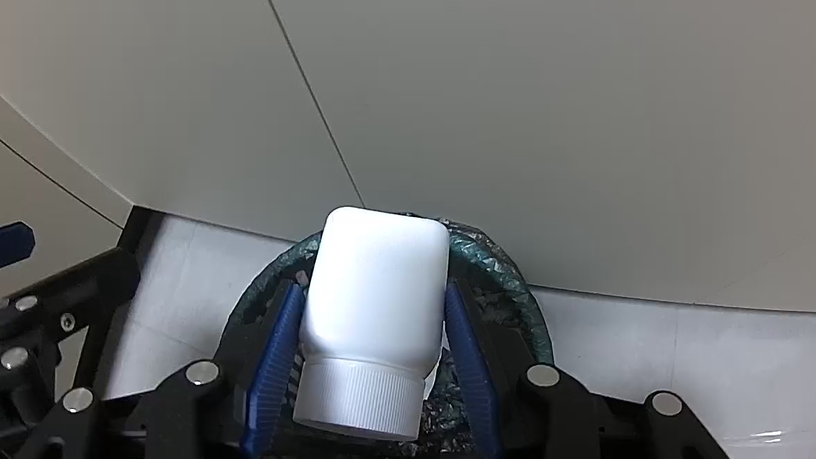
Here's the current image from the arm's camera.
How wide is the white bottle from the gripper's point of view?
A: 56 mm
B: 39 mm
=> B
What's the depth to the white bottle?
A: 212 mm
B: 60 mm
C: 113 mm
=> C
